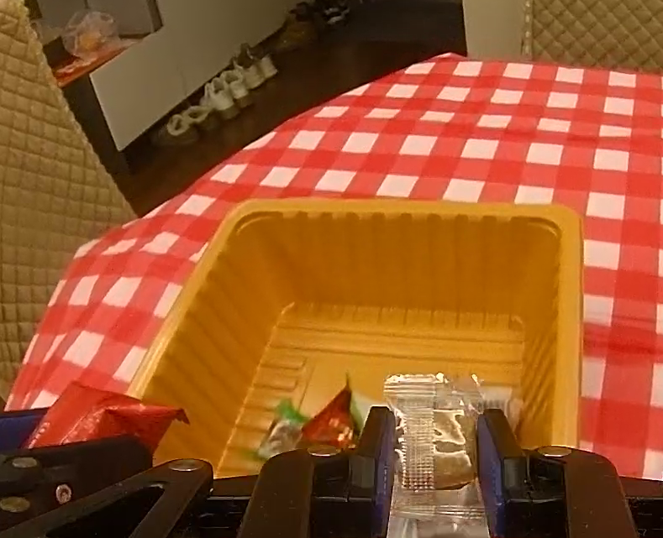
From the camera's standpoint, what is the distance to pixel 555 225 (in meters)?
0.324

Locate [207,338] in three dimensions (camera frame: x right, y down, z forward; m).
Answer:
(-0.070, 0.038, 0.346)

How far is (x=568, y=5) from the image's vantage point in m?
1.046

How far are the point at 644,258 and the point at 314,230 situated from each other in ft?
0.706

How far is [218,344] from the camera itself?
351 mm

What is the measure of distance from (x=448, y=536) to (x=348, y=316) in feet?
0.557

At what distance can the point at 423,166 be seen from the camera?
505 millimetres

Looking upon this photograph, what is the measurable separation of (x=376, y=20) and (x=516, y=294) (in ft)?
9.456

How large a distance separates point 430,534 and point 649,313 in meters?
0.192

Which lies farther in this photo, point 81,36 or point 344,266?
point 81,36

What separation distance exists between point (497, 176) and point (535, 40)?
0.790 m

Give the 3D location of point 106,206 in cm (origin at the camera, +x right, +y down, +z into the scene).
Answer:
(-39.3, -10.6, 103.8)

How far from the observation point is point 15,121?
2.864 feet

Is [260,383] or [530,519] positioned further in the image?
[260,383]

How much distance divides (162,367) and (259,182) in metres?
0.263

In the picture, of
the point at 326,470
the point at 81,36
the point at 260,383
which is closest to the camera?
the point at 326,470

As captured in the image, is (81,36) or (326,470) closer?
(326,470)

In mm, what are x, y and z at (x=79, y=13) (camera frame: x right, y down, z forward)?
(-986, -946, 2106)

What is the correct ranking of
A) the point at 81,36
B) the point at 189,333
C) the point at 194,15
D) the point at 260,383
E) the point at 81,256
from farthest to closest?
1. the point at 194,15
2. the point at 81,36
3. the point at 81,256
4. the point at 260,383
5. the point at 189,333

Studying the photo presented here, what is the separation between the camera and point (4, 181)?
0.864 m

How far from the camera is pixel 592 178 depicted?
448 millimetres

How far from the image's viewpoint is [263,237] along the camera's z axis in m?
0.392

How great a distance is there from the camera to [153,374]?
0.306 metres
